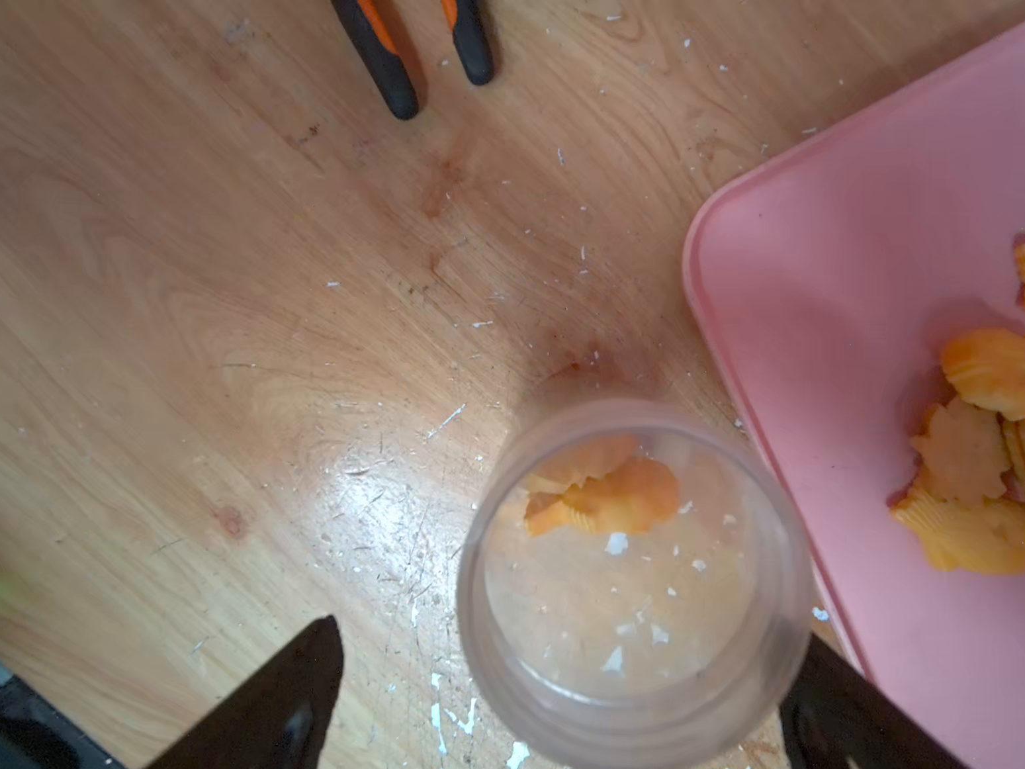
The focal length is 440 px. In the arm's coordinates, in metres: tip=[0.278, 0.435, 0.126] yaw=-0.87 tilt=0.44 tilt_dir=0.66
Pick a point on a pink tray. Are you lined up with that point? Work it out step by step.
Pink tray: pixel (895, 207)
Spot straight below the gripper: (553, 500)
Gap right in the image ≈ 0.149 m
Gap up in the image ≈ 0.123 m
Image right, in the arm's axes = (cos(yaw), sin(yaw)) = (cos(-0.87), sin(-0.87)) = (0.645, -0.764)
Image up, in the arm's axes = (-sin(yaw), cos(yaw)) = (0.764, 0.645)
Move = gap right × image right + gap up × image up = 0.149 × (0.645, -0.764) + 0.123 × (0.764, 0.645) = (0.190, -0.035) m
Goal = tip + move = (0.278, 0.435) + (0.190, -0.035) = (0.468, 0.400) m
Length of the move = √(0.190² + (-0.035)²) = 0.193 m
Lined up (within 0.02 m)? 0.193 ≥ 0.02, so no
